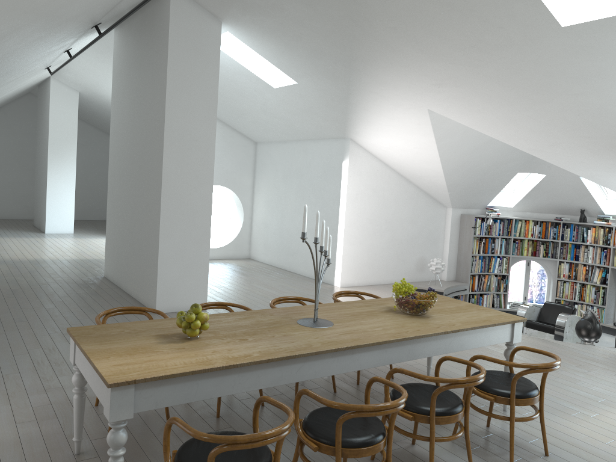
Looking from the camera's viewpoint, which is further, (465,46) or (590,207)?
(590,207)

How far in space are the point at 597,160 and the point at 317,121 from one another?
4.36 m

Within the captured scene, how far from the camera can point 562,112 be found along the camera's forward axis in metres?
5.79

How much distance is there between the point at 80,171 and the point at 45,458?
16.6 metres

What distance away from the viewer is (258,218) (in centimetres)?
1184

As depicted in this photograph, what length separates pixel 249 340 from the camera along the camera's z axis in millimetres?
3319

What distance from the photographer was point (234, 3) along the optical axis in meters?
6.41

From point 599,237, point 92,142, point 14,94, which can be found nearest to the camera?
point 599,237

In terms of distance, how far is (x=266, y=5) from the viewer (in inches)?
242

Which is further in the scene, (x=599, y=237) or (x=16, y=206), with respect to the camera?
(x=16, y=206)

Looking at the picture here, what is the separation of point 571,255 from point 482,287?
6.02ft

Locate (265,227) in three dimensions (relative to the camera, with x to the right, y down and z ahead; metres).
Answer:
(-0.92, 0.26, 11.57)

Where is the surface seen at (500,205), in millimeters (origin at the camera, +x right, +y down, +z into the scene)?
(3960, -197, 10986)

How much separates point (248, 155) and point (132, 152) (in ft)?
14.1

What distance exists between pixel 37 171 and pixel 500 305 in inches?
515

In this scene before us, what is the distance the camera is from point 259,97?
9.14m

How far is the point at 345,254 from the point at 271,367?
6380 millimetres

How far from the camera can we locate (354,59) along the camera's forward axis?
21.4ft

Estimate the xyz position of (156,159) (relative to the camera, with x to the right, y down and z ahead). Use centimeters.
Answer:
(-196, -73, 692)

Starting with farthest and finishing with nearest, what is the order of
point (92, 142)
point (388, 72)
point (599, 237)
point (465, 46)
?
point (92, 142), point (599, 237), point (388, 72), point (465, 46)

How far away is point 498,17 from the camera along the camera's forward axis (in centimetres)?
474

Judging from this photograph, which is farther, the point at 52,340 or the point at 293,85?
the point at 293,85

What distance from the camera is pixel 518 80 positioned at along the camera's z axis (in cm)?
555
